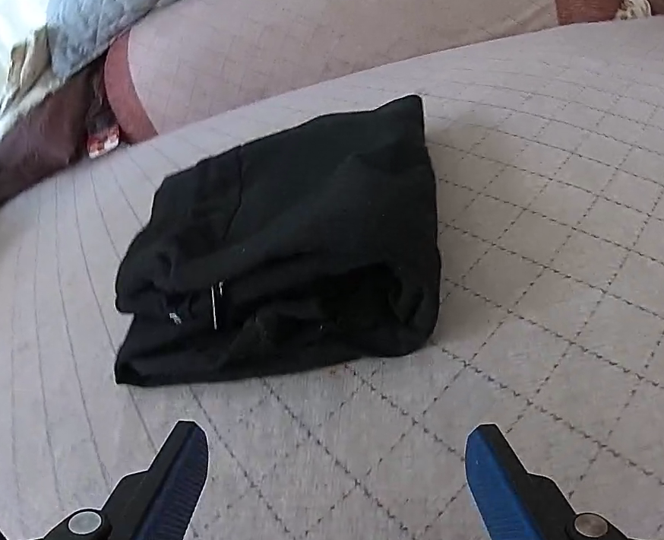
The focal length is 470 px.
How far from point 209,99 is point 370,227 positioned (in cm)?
58.2

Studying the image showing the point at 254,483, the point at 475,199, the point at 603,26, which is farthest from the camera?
the point at 603,26

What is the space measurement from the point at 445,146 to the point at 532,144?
0.07 metres

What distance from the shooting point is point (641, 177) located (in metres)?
0.26

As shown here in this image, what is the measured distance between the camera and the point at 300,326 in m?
0.23

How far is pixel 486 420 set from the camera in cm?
18.2

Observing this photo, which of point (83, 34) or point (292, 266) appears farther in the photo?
point (83, 34)

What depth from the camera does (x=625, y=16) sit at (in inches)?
19.59

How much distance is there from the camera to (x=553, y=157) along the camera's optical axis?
0.990 feet

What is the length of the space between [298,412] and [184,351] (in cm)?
7.7

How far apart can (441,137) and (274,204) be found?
167mm

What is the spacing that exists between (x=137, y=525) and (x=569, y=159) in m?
0.33

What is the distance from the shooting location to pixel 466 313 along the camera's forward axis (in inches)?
9.13

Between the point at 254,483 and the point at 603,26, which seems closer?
the point at 254,483

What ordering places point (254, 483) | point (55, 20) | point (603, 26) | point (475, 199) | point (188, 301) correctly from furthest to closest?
point (55, 20) → point (603, 26) → point (475, 199) → point (188, 301) → point (254, 483)

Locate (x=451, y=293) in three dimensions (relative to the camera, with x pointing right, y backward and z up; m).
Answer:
(0.064, -0.246, -0.012)

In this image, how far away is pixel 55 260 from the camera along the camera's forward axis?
0.49m

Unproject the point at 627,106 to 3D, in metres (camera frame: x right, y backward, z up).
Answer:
(0.246, -0.321, 0.143)

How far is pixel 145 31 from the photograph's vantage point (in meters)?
0.67

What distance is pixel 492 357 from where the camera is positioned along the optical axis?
206mm

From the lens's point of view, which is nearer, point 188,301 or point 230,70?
point 188,301

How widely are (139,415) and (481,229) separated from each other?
237mm

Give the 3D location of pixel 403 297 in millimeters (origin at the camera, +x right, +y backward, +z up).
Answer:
(33, -219, -13)
